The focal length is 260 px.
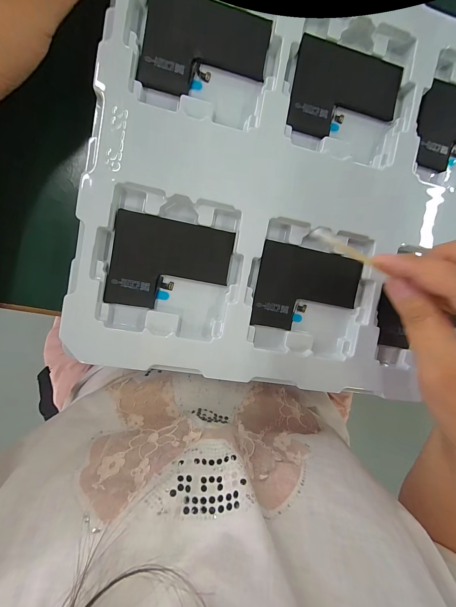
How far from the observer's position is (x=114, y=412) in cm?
20.5

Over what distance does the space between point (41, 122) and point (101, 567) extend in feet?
0.791

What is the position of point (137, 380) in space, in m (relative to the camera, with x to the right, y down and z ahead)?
(-0.076, 0.065, 0.222)

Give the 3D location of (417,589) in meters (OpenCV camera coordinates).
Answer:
(0.091, 0.137, 0.126)

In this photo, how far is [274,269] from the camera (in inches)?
7.40

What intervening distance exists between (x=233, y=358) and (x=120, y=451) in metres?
0.091

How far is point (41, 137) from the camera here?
6.64 inches

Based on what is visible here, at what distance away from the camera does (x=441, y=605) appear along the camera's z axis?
12.5cm

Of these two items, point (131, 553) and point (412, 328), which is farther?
point (412, 328)

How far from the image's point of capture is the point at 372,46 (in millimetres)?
184

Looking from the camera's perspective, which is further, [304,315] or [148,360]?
[304,315]

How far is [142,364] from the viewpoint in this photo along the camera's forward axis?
0.173 m

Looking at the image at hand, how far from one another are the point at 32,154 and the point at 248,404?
0.806ft

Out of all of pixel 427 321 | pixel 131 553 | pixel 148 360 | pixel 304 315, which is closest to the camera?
pixel 131 553

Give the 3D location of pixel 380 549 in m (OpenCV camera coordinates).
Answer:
(0.078, 0.127, 0.135)

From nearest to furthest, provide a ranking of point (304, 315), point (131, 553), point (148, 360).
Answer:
point (131, 553), point (148, 360), point (304, 315)

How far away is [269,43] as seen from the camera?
17.4 cm

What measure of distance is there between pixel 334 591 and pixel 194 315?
0.158m

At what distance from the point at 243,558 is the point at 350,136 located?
10.20 inches

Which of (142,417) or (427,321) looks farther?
(142,417)

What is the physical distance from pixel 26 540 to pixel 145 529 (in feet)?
0.178

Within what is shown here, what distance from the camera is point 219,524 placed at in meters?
0.137

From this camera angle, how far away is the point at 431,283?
13.7 centimetres
